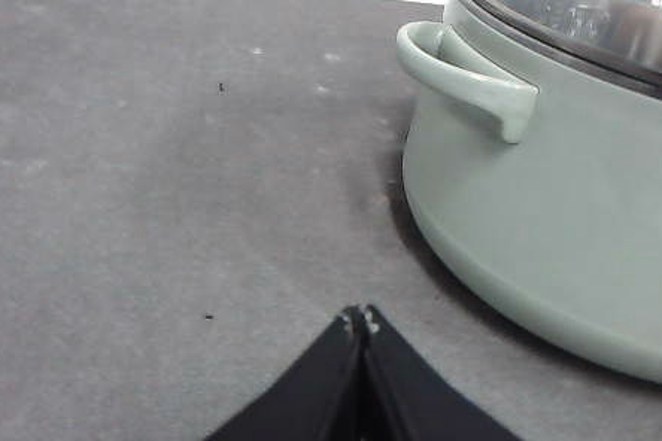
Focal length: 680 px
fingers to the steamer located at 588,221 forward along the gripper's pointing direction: 12.7 centimetres.
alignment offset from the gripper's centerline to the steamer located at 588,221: 8.8 centimetres right, 3.1 centimetres down.
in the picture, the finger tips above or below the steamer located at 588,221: Below.
